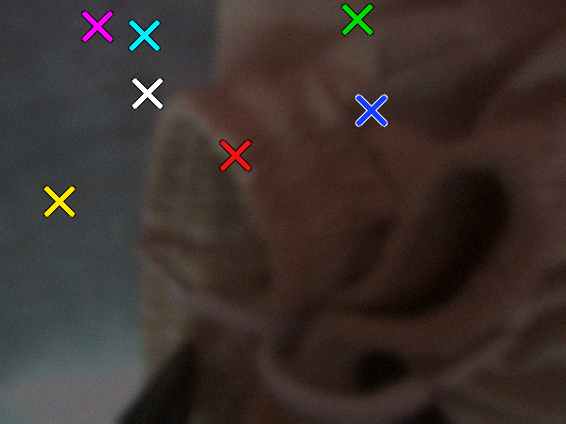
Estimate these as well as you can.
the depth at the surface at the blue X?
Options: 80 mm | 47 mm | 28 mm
80 mm
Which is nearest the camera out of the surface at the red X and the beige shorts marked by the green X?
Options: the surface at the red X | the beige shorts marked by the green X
the surface at the red X
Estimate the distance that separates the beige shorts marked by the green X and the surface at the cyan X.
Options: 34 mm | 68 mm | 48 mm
68 mm
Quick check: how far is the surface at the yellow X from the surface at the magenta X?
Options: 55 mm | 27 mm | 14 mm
55 mm
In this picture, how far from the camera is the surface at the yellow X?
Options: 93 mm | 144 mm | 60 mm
93 mm
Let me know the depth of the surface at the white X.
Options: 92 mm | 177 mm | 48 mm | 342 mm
92 mm
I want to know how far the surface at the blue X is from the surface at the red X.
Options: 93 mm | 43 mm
43 mm
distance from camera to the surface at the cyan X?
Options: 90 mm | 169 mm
90 mm
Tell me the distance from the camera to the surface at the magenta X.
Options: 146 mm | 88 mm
88 mm
